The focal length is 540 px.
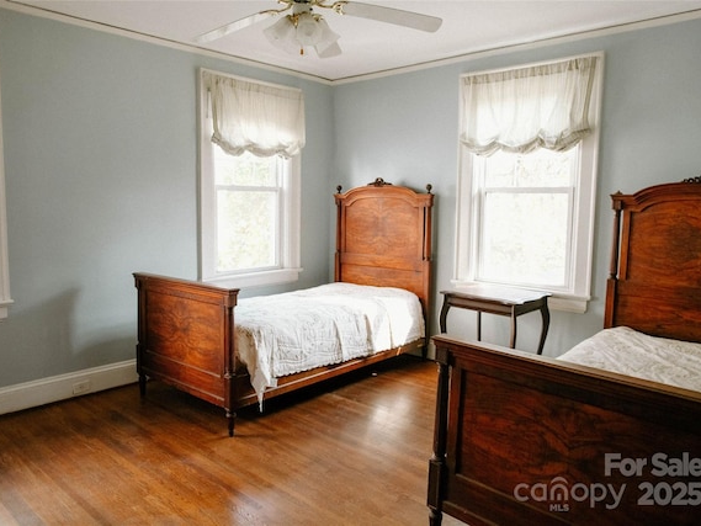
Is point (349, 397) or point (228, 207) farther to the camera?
point (228, 207)

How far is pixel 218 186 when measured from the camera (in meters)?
4.44

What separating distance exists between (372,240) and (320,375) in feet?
5.46

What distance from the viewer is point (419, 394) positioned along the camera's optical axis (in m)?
3.88

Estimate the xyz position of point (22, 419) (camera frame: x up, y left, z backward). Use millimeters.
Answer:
(-976, 2044, -3297)

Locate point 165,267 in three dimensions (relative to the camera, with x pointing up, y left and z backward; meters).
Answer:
(-0.04, 1.43, -4.13)

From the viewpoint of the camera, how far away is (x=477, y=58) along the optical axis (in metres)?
4.32

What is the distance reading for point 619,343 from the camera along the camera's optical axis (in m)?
3.11

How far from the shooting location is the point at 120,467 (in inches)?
108

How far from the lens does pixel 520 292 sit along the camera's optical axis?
160 inches

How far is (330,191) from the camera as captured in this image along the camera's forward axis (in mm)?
5411

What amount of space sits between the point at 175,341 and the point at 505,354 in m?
2.30

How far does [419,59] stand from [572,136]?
1475 mm

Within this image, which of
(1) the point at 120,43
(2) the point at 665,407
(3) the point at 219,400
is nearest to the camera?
(2) the point at 665,407

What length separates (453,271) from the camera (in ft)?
14.9

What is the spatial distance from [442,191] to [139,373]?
9.17 ft

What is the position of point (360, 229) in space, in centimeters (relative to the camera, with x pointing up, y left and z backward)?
(31, -9, -507)

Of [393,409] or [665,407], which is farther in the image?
[393,409]

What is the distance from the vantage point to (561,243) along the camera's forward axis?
404 cm

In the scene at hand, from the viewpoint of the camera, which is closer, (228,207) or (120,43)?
(120,43)

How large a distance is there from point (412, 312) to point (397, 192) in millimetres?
1074

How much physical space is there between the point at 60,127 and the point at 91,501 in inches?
93.5

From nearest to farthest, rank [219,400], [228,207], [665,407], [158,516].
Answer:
[665,407], [158,516], [219,400], [228,207]
